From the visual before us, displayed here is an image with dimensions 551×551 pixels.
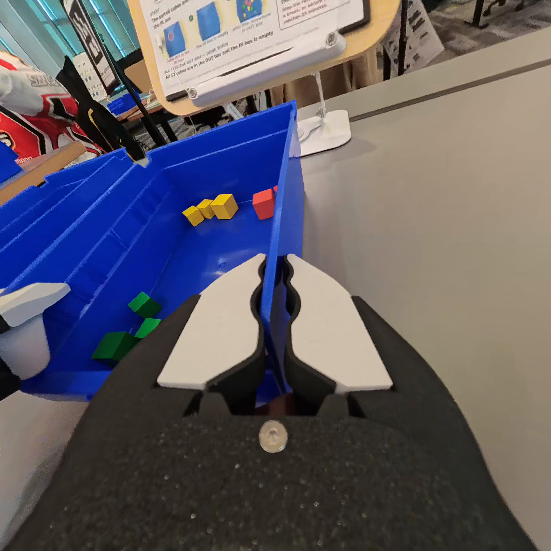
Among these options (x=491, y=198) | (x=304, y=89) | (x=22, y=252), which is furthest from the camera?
(x=304, y=89)

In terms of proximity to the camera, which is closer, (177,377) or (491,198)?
(177,377)

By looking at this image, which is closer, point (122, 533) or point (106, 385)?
point (122, 533)

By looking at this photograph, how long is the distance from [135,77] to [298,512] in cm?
313.2

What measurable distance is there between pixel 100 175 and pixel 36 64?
6.798 metres

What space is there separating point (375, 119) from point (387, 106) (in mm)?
51

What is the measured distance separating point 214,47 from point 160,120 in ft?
8.836

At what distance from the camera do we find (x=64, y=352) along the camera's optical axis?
0.195 m

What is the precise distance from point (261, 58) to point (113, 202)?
10.22 inches

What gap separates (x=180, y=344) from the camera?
7.4 cm

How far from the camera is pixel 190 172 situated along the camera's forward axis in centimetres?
33.1

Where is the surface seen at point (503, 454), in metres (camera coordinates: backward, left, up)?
(-0.116, -0.113, -0.088)

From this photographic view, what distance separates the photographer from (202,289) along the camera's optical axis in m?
0.261

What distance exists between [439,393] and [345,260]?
0.173m

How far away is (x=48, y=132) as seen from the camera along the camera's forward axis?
1.011 metres

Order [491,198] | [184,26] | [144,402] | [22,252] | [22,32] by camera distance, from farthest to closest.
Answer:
[22,32]
[184,26]
[22,252]
[491,198]
[144,402]

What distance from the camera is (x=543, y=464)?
0.110 metres

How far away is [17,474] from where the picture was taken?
0.621 feet

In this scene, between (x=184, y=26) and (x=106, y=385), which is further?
(x=184, y=26)

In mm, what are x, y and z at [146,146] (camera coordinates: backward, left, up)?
(-3010, 1666, 1660)

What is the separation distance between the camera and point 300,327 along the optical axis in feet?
0.264

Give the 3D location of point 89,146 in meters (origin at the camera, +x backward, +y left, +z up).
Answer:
(-1.136, 0.903, 0.626)

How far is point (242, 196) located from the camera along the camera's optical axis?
350 mm
